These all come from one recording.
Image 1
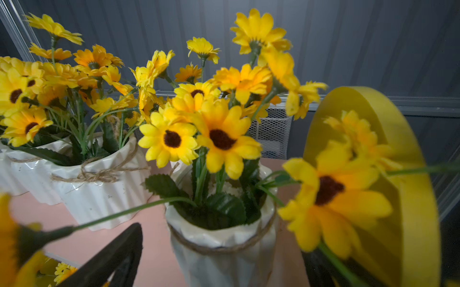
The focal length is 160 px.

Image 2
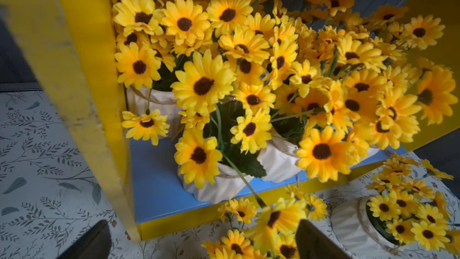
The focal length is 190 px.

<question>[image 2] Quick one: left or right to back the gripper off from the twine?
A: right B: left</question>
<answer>B</answer>
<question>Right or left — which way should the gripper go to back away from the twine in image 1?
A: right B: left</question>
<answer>A</answer>
